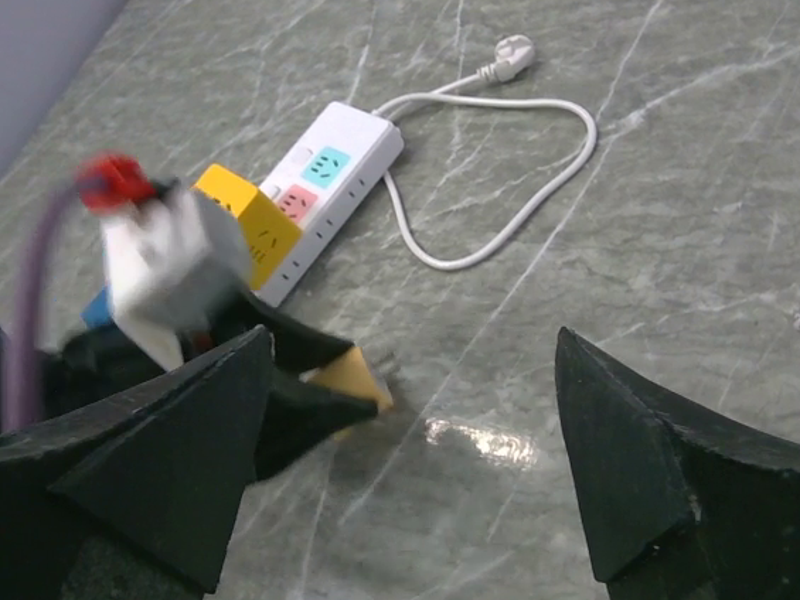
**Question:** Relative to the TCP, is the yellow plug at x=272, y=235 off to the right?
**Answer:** No.

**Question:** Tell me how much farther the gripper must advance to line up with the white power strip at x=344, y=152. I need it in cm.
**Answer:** 29 cm.

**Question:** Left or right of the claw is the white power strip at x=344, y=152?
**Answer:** Left.

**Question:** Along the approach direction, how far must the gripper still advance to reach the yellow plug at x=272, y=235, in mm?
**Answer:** 199 mm.

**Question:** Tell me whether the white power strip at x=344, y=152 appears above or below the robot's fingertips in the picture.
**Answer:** Above.

